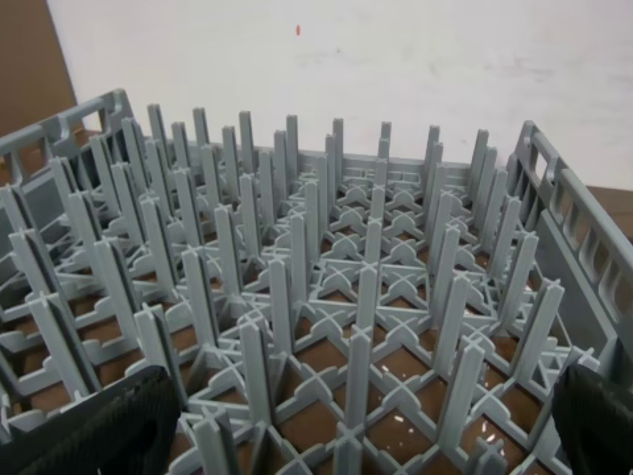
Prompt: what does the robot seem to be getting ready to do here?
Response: probably loading or unloading a rack

Prompt: Say the depth of the pegs seen at 301,256. Tell me briefly.
Response: Depth: 32 cm.

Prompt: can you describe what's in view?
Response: a grey plastic rack with rows of upright pegs fills most of the view, with a brown surface showing through its lattice base. behind it is a plain whitish panel with a small red mark, and there's some brown at the left and right edges. two dark, blurry gripper fingers poke in at the bottom corners.

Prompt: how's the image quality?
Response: decent light, a bit soft and grainy

Prompt: how far past pixel 32,269 is pixel 559,102, depth-wise
Tell me briefly.
Response: Roughly 21 cm farther from the camera.

Prompt: From where this photo was taken, how far away is pixel 79,98? Tell me briefly.
Response: Roughly 67 cm.

